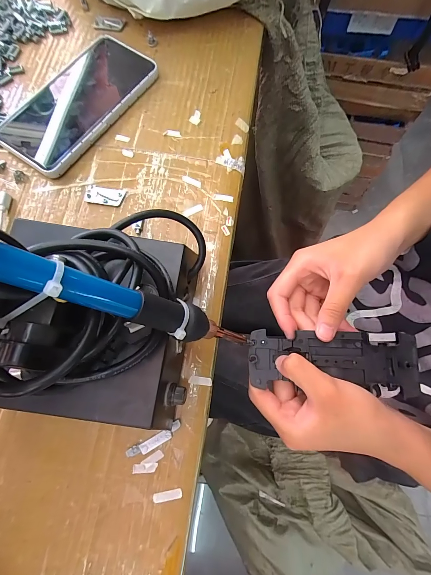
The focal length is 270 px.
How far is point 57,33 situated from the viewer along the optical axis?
0.995 feet

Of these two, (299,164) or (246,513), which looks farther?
(246,513)

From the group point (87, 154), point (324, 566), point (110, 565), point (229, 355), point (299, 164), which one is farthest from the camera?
point (324, 566)

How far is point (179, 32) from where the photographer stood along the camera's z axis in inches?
11.96

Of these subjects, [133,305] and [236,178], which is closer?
[133,305]

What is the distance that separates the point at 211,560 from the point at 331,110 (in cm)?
127.8

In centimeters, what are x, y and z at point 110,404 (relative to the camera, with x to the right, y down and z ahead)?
(-6.4, 7.1, 16.8)

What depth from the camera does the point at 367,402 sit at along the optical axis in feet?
0.64

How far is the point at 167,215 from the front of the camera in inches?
7.84

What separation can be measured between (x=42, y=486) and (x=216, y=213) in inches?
10.02

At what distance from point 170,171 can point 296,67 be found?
0.879 feet

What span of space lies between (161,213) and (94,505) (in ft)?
0.70

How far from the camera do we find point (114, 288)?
0.427 feet

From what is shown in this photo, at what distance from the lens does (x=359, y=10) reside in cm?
57.8

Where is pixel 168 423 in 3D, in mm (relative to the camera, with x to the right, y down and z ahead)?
(-36, 103, 208)

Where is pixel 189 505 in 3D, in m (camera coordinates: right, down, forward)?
(-0.019, 0.157, 0.200)

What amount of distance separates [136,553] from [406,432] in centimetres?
20.6

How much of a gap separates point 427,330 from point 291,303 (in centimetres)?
14.7

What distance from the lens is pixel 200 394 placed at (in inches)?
8.67

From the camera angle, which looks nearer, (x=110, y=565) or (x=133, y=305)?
(x=133, y=305)

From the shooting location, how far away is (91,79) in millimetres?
275

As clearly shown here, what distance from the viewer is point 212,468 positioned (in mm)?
789

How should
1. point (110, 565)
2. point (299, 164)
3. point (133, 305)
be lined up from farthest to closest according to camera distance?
point (299, 164) → point (110, 565) → point (133, 305)
